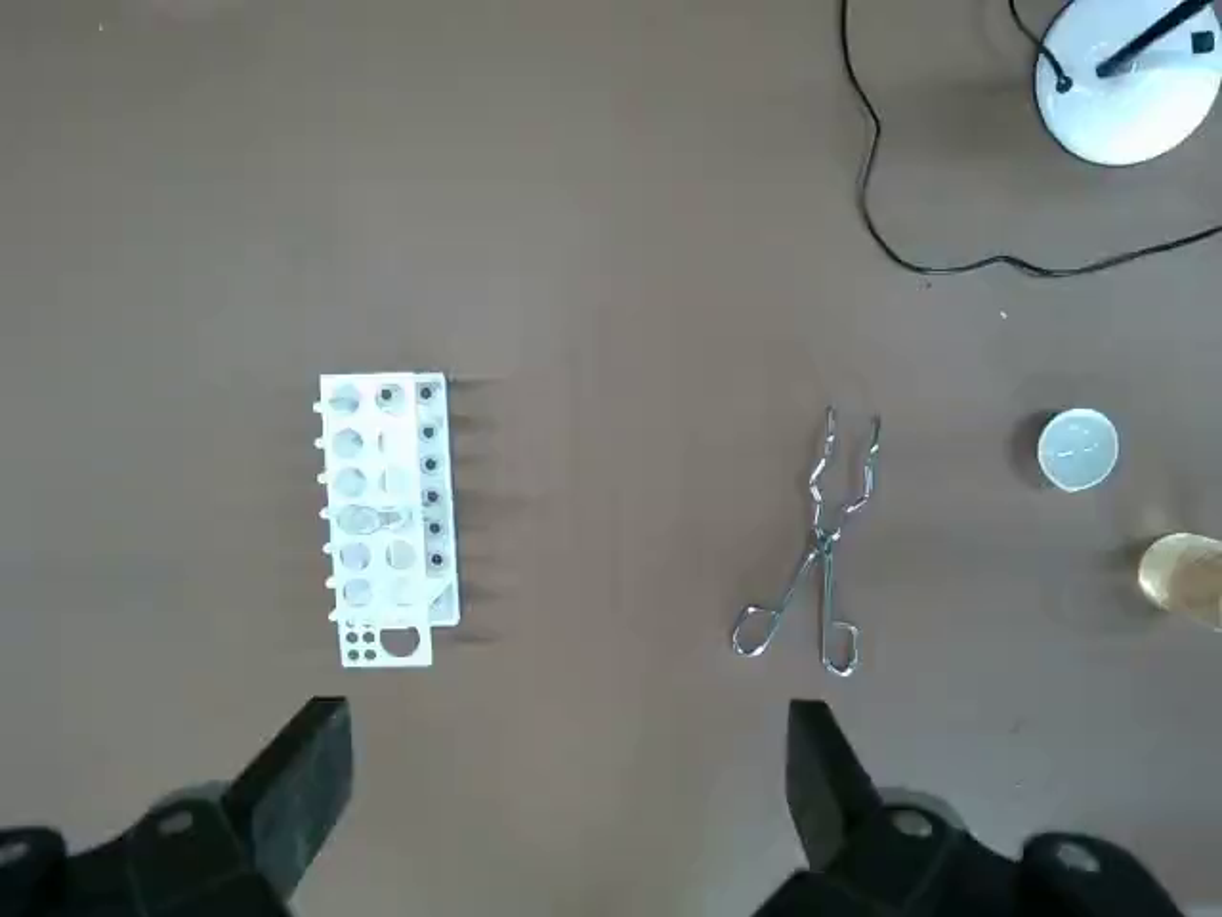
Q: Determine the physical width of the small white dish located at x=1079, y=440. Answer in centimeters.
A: About 6.7 centimeters.
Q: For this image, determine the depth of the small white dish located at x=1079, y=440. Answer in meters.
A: About 0.603 meters.
